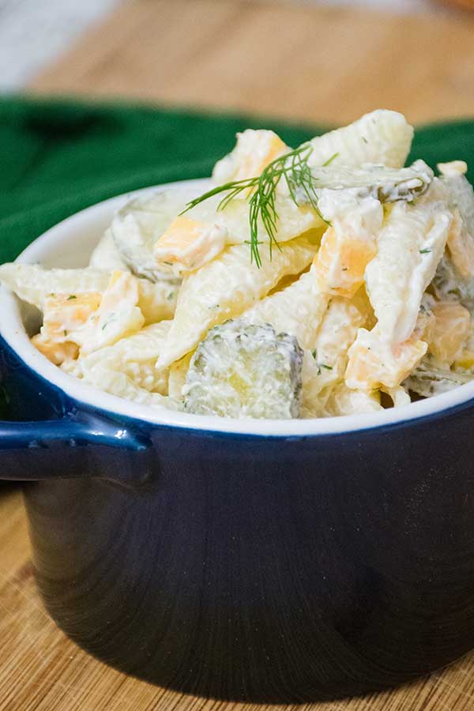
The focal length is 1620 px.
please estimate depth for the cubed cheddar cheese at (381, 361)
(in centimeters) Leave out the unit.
31.4
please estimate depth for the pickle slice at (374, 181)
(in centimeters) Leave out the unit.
33.1
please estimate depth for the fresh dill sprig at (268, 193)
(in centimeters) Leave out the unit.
33.4
